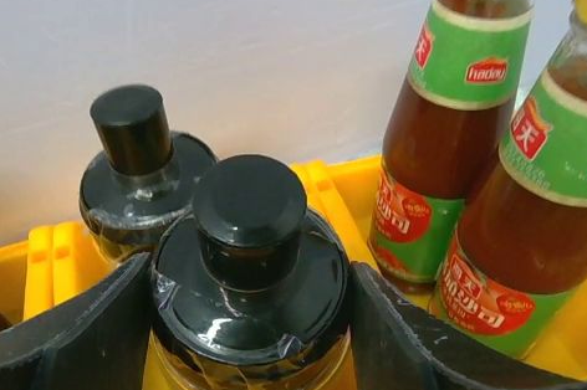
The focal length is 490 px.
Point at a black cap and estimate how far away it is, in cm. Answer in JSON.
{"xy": [129, 116], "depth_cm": 16.2}
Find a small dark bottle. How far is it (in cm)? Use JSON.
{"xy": [137, 184], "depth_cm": 17.8}
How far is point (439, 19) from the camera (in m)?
0.168
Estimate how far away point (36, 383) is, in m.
0.072
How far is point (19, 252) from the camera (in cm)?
26.0
